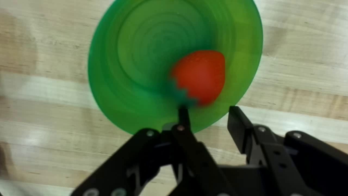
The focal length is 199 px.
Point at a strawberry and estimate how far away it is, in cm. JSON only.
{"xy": [202, 76], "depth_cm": 15.7}
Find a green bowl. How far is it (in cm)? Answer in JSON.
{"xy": [152, 48], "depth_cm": 18.1}
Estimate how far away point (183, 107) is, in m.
0.158
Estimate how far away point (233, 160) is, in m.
0.229
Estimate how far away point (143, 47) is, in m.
0.180
